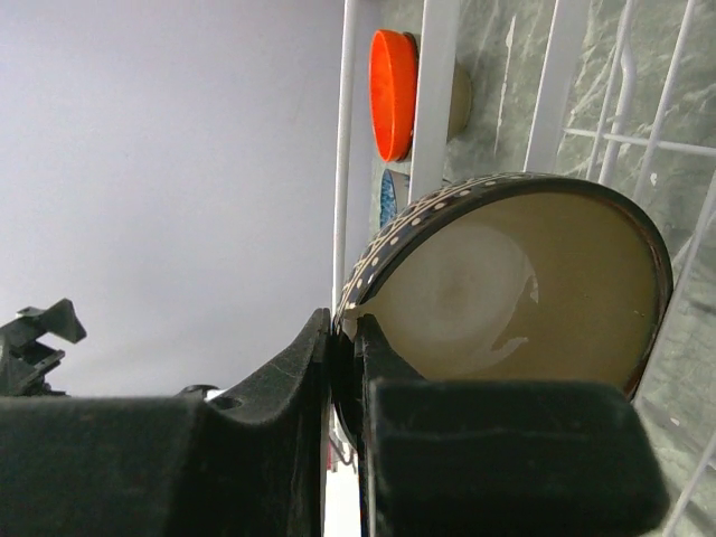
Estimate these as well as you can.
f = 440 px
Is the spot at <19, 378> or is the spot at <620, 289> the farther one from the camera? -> the spot at <19, 378>
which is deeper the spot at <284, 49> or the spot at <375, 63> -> the spot at <284, 49>
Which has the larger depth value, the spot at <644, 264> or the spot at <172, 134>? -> the spot at <172, 134>
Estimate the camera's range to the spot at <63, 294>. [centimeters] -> 85.8 cm
